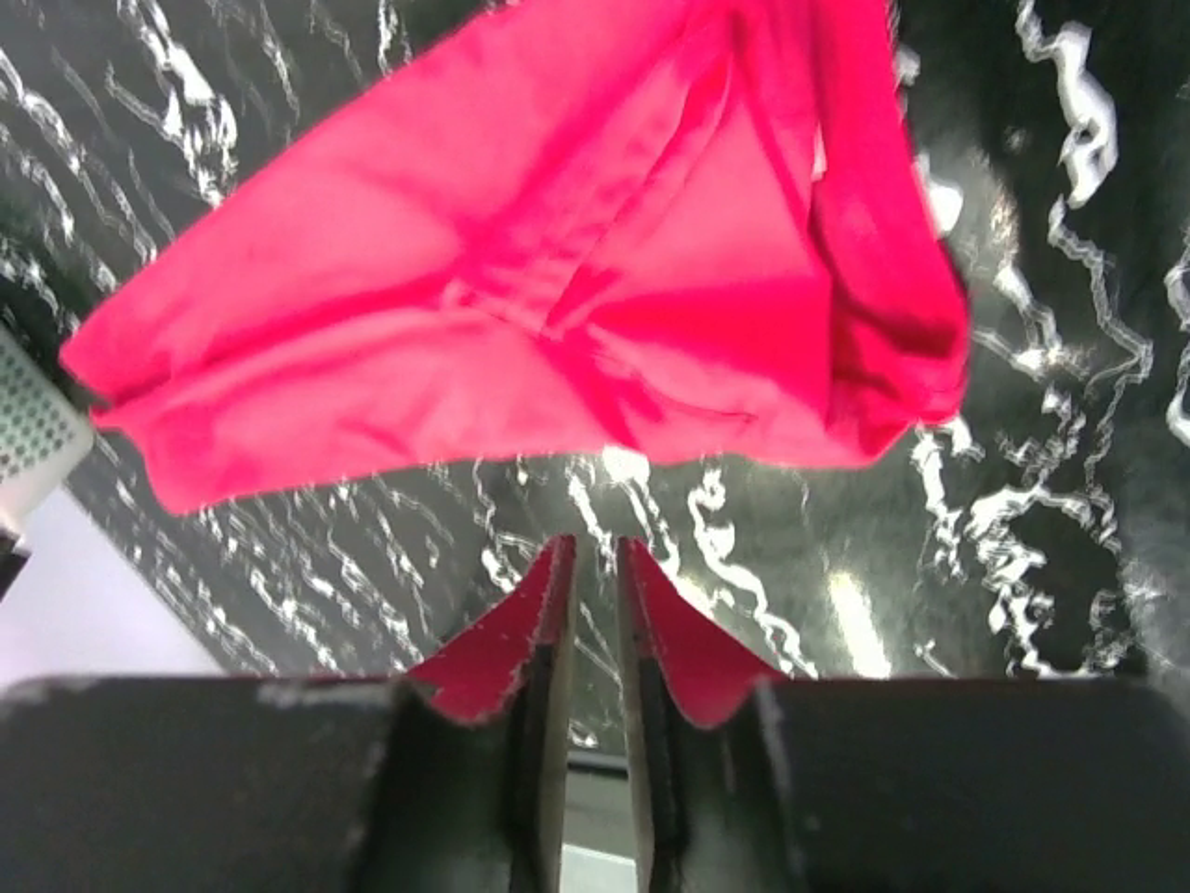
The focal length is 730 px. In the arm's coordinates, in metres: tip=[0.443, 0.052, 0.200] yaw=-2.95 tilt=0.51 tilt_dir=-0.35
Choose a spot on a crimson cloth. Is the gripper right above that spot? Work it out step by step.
Crimson cloth: at (614, 222)
Spot straight below the gripper: (793, 265)
Gap right in the image ≈ -0.074 m
Gap up in the image ≈ 0.007 m
Image right, in the arm's axes = (cos(yaw), sin(yaw)) = (cos(-2.95), sin(-2.95)) = (-0.982, -0.190)
Image up, in the arm's axes = (-sin(yaw), cos(yaw)) = (0.190, -0.982)
Move = gap right × image right + gap up × image up = -0.074 × (-0.982, -0.190) + 0.007 × (0.190, -0.982) = (0.074, 0.007) m
Target = tip + move = (0.443, 0.052) + (0.074, 0.007) = (0.517, 0.059) m
Length of the move = √(0.074² + 0.007²) = 0.074 m
Lined up (within 0.02 m)? 0.074 ≥ 0.02, so no
